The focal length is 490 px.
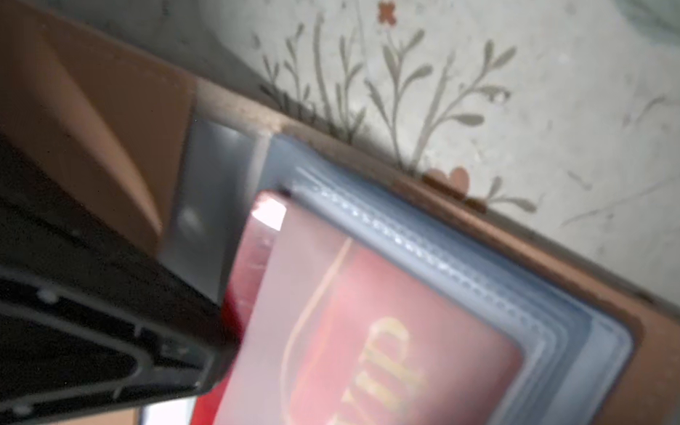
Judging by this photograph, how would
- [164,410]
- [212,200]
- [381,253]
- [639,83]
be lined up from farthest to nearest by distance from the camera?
[164,410], [212,200], [381,253], [639,83]

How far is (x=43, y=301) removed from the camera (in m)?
0.089

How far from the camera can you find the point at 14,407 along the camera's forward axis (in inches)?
3.74

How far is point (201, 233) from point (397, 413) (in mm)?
55

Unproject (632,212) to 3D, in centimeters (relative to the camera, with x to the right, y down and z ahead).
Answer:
(4.7, 0.0, 7.1)

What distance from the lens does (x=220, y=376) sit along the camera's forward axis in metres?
0.107

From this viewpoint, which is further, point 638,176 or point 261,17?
point 261,17

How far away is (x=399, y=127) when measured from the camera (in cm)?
8.9

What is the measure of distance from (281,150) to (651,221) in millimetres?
66

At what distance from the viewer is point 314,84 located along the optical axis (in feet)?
0.318

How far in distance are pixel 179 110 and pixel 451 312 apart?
67mm

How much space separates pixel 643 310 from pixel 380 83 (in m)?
0.058

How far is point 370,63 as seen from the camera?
9.0 centimetres

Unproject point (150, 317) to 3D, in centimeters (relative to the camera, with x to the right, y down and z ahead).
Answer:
(-3.2, 1.7, 9.1)

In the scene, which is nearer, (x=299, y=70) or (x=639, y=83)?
(x=639, y=83)

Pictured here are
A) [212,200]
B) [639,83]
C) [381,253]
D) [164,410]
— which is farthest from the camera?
[164,410]

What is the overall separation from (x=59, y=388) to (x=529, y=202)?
86 millimetres

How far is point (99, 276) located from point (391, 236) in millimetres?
49

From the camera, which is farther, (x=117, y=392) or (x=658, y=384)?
(x=117, y=392)

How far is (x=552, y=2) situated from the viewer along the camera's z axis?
7.2 centimetres

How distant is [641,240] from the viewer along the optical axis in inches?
2.79

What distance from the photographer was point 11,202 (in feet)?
0.289

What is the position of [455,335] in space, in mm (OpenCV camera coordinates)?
(21, 20, 84)
